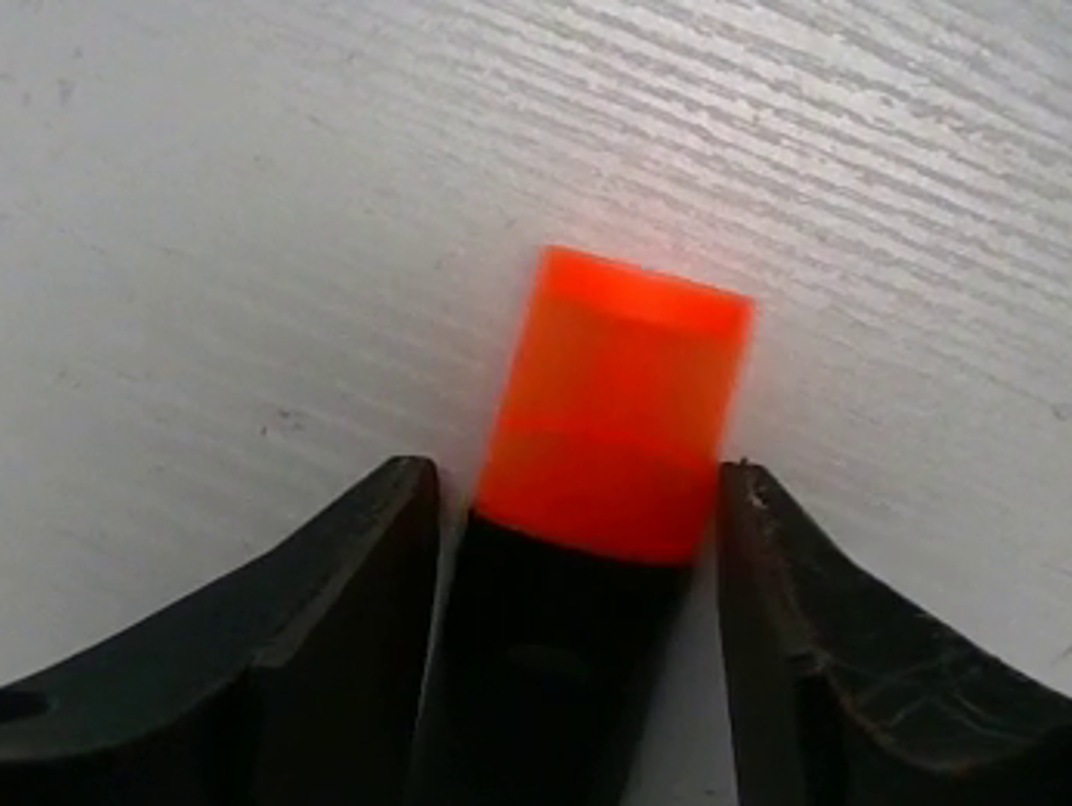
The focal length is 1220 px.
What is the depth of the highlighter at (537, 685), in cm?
14.6
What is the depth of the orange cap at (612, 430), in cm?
14.3
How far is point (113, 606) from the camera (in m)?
0.152
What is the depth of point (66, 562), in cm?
15.2
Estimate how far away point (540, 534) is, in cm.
14.0
